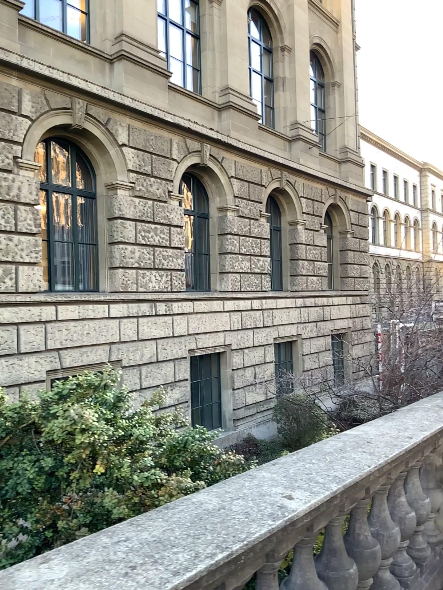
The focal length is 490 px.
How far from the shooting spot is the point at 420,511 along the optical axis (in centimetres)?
292

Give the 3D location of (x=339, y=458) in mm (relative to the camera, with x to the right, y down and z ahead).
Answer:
(475, 682, 1958)

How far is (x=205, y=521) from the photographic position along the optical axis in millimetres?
1363

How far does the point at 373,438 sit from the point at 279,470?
667 millimetres

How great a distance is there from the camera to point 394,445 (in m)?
2.18

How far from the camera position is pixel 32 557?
1202 mm

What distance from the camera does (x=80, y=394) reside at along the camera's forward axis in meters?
2.42

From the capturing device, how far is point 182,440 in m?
2.52

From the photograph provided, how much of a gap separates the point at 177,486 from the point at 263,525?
87 centimetres

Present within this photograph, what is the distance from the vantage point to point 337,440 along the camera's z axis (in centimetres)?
224

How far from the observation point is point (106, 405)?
255cm

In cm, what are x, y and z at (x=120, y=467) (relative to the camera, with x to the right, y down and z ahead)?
(-47, 84, 229)

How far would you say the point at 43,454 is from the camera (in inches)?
94.6

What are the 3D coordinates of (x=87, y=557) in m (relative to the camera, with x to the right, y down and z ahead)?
(-0.31, 0.63, 1.14)
